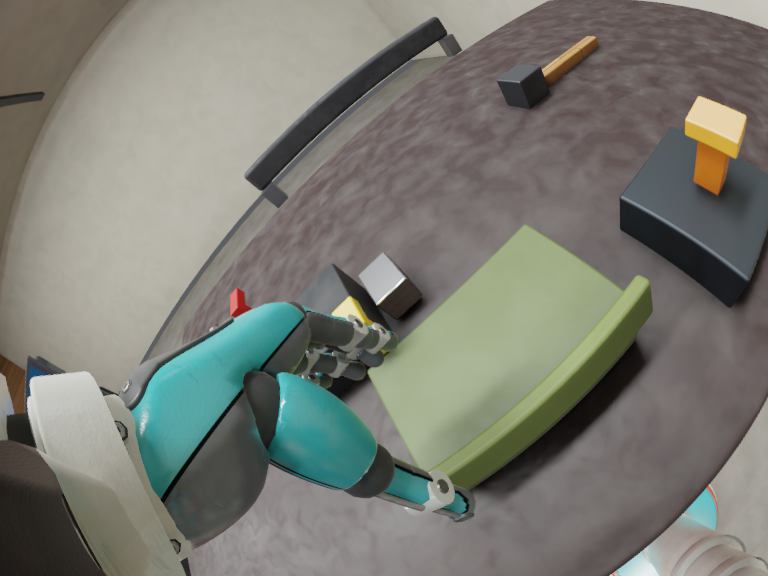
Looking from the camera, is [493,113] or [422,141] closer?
[493,113]

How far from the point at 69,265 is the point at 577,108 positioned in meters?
6.632

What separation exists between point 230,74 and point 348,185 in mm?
4441

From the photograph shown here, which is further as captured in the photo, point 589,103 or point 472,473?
point 589,103

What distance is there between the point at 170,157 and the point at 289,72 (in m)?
2.186

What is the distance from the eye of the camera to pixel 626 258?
20.6 centimetres

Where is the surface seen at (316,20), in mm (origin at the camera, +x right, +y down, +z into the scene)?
(-999, -3957, 3198)

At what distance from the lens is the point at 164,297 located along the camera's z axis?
181.98 inches

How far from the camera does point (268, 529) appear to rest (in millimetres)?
271

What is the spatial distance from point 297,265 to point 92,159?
523.6 centimetres

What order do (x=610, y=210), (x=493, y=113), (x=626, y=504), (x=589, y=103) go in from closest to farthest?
(x=626, y=504)
(x=610, y=210)
(x=589, y=103)
(x=493, y=113)

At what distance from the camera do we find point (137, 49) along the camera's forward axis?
2.300 m

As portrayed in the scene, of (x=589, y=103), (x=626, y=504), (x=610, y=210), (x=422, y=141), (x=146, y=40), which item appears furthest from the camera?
(x=146, y=40)

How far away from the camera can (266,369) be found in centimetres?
6.0

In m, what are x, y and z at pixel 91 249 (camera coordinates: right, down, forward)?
(-5.021, -0.661, 3.478)

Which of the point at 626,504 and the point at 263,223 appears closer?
the point at 626,504

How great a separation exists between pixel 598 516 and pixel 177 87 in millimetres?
5165

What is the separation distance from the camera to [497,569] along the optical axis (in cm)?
14.5

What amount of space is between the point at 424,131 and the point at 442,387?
47.9 cm

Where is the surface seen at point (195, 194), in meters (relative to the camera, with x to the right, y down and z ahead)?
(-2.960, -1.468, 3.993)

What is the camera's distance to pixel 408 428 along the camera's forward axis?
0.648 ft

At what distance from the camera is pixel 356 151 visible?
64.3cm

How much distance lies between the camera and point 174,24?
2.359 metres
